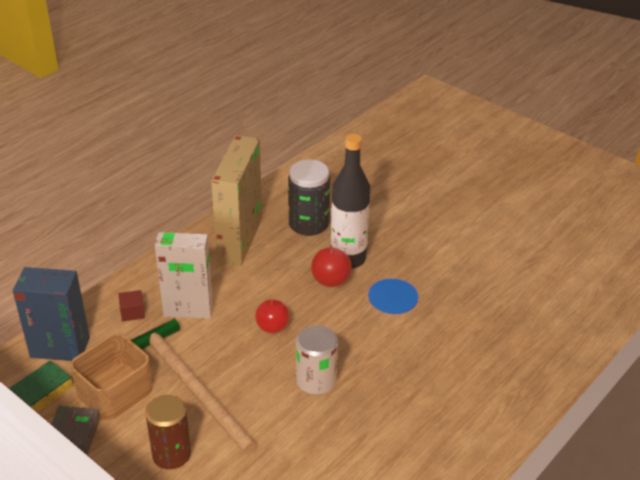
Tell me how far into the scene the sponge at x=42, y=386 sits, measured from the camera.
Estimated at 1.70 meters.

Tell me how far into the scene the block at x=131, y=305 sits, measured from the camera.
Estimated at 1.85 meters.

Tell me how far into the scene the box at x=237, y=200 sits, measured from the camera.
Estimated at 1.89 meters.

Tell me how far into the scene the spot at pixel x=505, y=136 sits, measured from the camera.
Estimated at 2.39 meters.

Tell me how far into the scene the spot at pixel x=49, y=306 sits, measured from the camera.
Estimated at 1.70 meters.

